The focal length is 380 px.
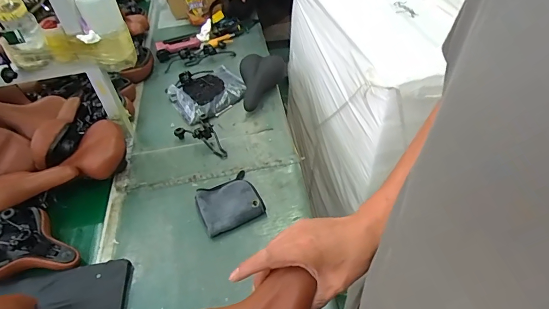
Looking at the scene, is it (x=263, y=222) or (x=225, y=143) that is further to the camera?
(x=225, y=143)

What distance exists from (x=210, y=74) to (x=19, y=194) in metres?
0.738

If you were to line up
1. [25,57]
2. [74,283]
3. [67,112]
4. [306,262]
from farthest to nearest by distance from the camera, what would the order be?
[67,112]
[25,57]
[74,283]
[306,262]

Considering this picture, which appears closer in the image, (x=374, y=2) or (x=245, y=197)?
(x=245, y=197)

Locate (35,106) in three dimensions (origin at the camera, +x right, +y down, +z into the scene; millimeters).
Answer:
(-767, -153, 1197)

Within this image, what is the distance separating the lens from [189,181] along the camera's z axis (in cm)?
105.2

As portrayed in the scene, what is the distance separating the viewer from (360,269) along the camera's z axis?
42.8cm

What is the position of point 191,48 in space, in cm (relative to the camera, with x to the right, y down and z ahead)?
(-34.7, -44.6, 157.1)

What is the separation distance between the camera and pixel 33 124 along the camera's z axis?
46.23 inches

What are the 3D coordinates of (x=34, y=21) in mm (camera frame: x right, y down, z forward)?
(-619, -342, 965)

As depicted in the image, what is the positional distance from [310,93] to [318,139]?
0.566ft

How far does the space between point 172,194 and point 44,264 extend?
0.338 m

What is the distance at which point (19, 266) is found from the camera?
0.873m

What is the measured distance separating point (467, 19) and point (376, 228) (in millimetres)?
238

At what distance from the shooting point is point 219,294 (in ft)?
2.674

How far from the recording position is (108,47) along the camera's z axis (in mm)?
1006

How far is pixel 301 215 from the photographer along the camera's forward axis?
93.8cm

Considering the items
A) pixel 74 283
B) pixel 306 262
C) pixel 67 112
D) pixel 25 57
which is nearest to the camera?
pixel 306 262

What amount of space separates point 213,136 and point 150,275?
1.497 feet

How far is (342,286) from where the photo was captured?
0.437 m

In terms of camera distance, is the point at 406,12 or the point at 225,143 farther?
the point at 225,143

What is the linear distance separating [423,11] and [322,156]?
21.45 inches

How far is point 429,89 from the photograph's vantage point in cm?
84.5
